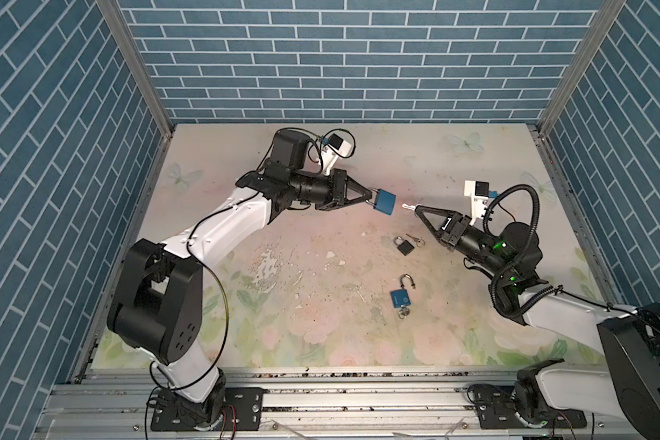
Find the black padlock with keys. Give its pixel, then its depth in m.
(405, 246), 0.978 m
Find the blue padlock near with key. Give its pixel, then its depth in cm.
(400, 298), 88.3 cm
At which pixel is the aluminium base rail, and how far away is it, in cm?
(318, 424), 74.6 cm
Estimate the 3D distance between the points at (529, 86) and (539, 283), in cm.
68.2
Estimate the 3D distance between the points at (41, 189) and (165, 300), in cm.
46.9
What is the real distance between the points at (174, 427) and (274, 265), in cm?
35.7
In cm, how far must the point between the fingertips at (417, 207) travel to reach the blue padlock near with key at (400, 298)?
22.8
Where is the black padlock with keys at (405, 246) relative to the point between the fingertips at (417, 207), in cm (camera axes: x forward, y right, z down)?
17.9, 0.5, 11.6
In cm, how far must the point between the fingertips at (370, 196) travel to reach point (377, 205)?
2.4
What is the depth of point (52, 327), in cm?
77.5
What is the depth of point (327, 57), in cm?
107.8
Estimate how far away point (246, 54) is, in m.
1.066
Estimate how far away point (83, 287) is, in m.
0.869
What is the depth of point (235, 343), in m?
0.832
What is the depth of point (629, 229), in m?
0.917
